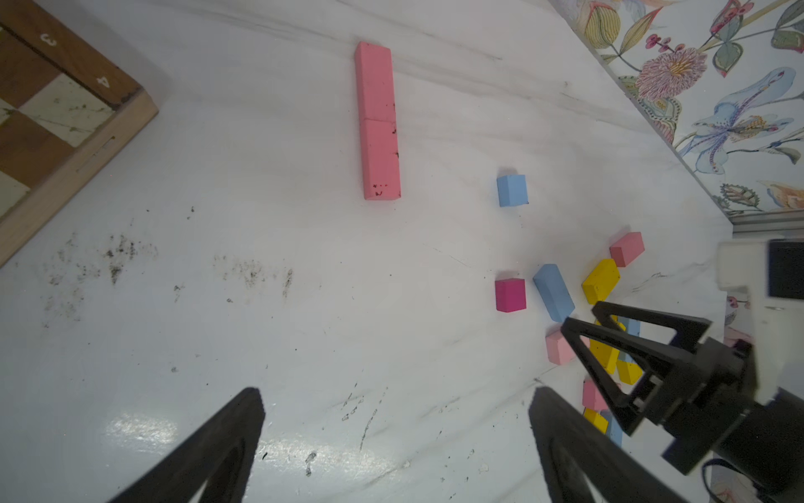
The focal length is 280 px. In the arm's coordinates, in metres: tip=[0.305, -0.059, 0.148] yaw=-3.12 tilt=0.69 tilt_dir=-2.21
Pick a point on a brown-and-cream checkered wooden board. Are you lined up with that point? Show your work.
Brown-and-cream checkered wooden board: pixel (93, 65)
Spot straight below the gripper: (317, 325)
Gap right in the picture ≈ -0.122 m
Gap up in the picture ≈ 0.142 m
Picture right, in the arm's axes = (cos(yaw), sin(yaw)) = (cos(-3.12), sin(-3.12)) = (-1.000, -0.022)
Picture up, in the arm's axes = (-sin(yaw), cos(yaw)) = (0.022, -1.000)
Move = gap right · picture right + gap up · picture up = -0.122 · (-1.000, -0.022) + 0.142 · (0.022, -1.000) = (0.125, -0.139) m
New position = tip + move = (0.305, -0.059) + (0.125, -0.139) = (0.430, -0.198) m
Distance to move = √(0.125² + (-0.139)²) = 0.187 m
Lined up (within 0.02 m)? 0.187 ≥ 0.02, so no
